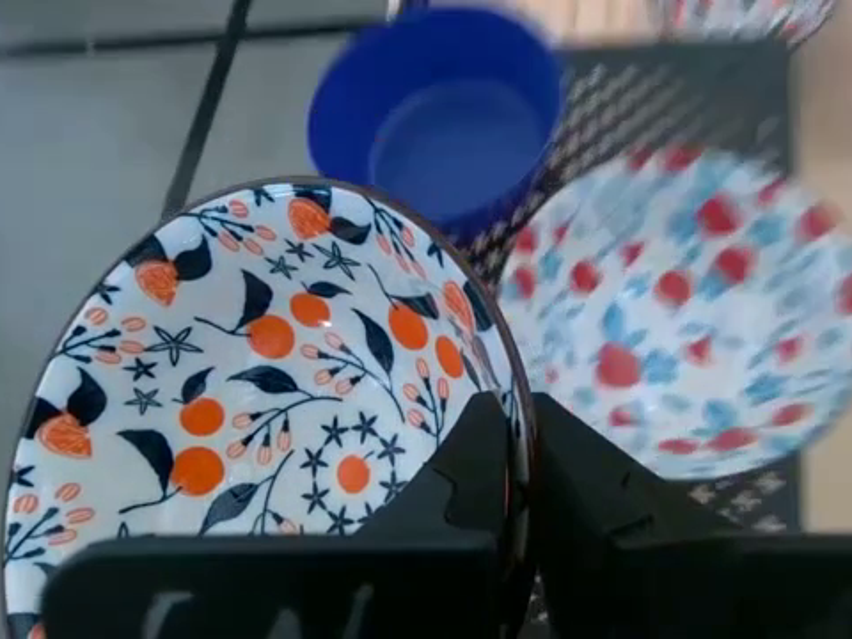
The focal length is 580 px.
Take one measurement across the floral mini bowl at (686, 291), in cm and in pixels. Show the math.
Physical size ≈ 11.9 cm
Edges: (545, 204), (843, 409)
Size in the image = √((843 − 545)² + (409 − 204)²) = 362 px
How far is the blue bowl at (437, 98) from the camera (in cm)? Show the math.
Physical size ≈ 11.1 cm
Edges: (338, 58), (544, 158)
Size in the image = √((544 − 338)² + (158 − 58)²) = 229 px
Depth = focal length × physical size ÷ size in the image = 580 × 11.1 ÷ 229 = 28.1 cm
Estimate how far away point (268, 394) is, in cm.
15.8
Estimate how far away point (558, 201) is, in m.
0.216
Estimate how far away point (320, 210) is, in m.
0.129
